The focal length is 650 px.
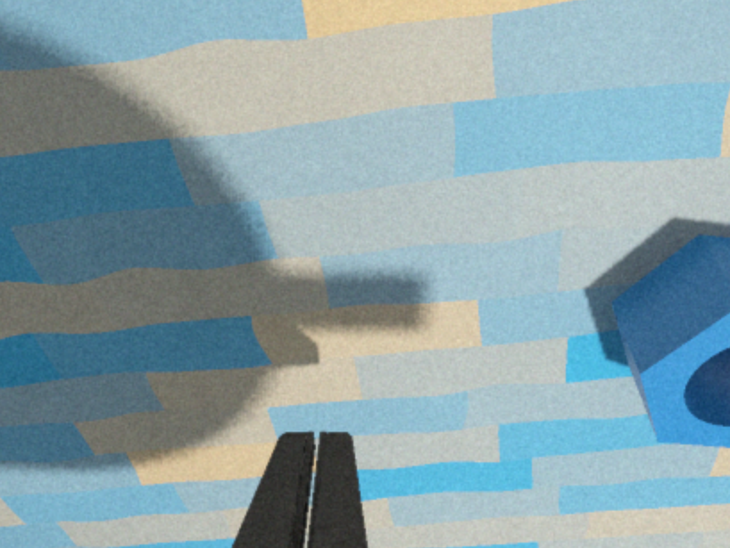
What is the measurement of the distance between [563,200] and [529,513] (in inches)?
3.50

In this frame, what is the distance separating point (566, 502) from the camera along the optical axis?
5.99 inches

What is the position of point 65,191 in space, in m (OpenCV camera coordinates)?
(-0.046, -0.013, 0.102)

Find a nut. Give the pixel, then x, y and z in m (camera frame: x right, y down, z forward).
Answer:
[725,311], at (0.052, 0.005, 0.091)

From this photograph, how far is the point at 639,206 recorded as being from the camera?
0.099m

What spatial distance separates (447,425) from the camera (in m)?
0.135

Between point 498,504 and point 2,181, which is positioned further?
point 498,504

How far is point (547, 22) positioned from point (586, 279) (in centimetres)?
4.5

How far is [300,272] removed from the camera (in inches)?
4.34

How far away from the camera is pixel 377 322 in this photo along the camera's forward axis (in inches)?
4.60

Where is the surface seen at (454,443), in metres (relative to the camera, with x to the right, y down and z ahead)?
(0.019, 0.036, 0.139)

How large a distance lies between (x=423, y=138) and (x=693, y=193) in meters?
0.043

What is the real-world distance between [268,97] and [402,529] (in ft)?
0.375

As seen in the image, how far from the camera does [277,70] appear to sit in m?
0.088

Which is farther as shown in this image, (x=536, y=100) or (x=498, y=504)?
(x=498, y=504)

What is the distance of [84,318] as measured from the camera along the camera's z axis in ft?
0.389

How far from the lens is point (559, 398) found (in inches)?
5.07
